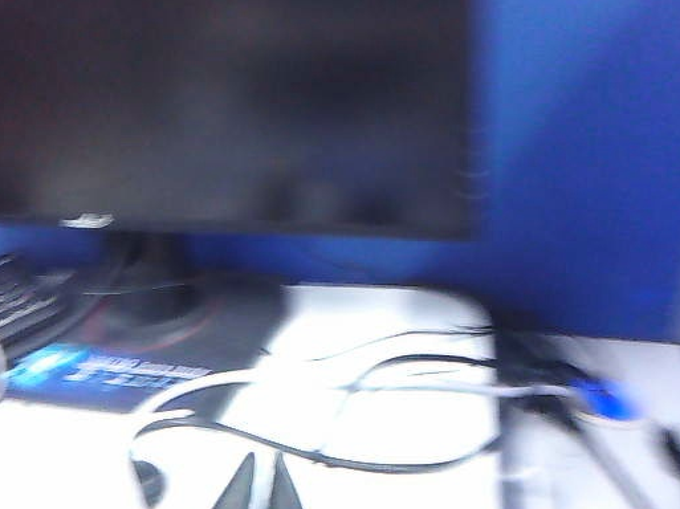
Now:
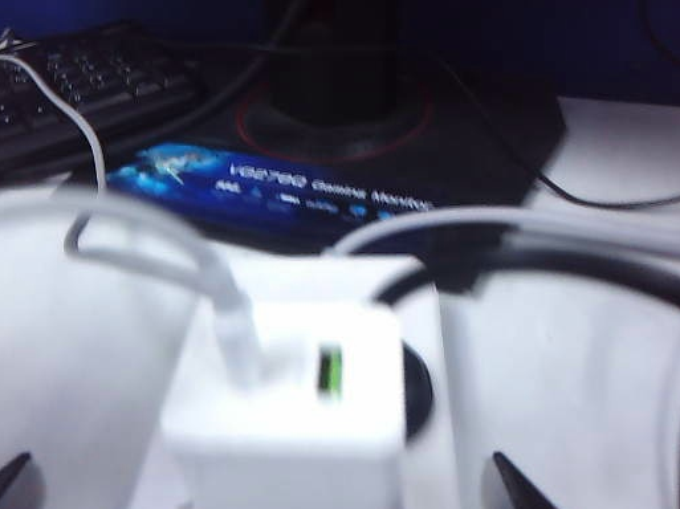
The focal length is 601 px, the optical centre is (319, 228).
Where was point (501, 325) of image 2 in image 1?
[235, 442]
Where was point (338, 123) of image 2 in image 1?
[154, 321]
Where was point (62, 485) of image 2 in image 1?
out of view
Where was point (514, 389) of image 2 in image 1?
[234, 476]
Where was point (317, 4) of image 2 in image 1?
[130, 259]
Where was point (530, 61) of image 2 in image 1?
[279, 262]
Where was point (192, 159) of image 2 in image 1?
[57, 359]
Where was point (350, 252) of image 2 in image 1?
[152, 411]
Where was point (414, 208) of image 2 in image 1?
[194, 376]
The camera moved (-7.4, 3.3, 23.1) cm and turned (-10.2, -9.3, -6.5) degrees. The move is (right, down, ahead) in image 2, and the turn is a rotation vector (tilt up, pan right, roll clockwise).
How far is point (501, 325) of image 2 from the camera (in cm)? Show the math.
Match in image 1: (235, 442)
Lens distortion: small
Corrected for the turn = (235, 442) rotated by (10.2, 9.3, 6.5) degrees = (318, 321)
Shift in x = 318 − 501 = -183 px
Pixels from centre = 318 − 319 = -1 px
Depth = (focal length × move right − pixels from centre × move ahead) / shift = (601 × (-7.4) − (-1) × 23.1) / (-183) = (-4447.4 − (-23.1)) / (-183) = -4424.3 / (-183) = 24.2 cm
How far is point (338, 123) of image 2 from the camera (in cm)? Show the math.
Match in image 1: (154, 321)
Lens distortion: small
Corrected for the turn = (154, 321) rotated by (10.2, 9.3, 6.5) degrees = (253, 199)
Shift in x = 253 − 338 = -85 px
Pixels from centre = 253 − 319 = -66 px
Depth = (focal length × move right − pixels from centre × move ahead) / shift = (601 × (-7.4) − (-66) × 23.1) / (-85) = (-4447.4 − (-1524.6)) / (-85) = -2922.8 / (-85) = 34.4 cm
